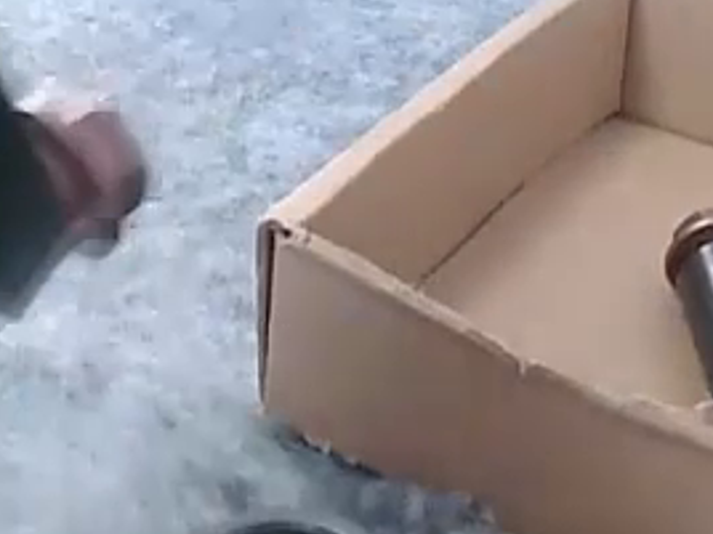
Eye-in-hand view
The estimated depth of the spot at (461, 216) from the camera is 260 millimeters.
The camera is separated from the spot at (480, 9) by 382 millimeters.
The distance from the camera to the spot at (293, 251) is 192 millimeters.
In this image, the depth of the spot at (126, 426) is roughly 211 millimeters.
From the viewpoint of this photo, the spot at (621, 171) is 298 millimeters away.
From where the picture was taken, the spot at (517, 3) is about 388 millimeters away.
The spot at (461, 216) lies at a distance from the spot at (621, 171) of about 58 millimeters.
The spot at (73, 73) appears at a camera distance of 328 millimeters.
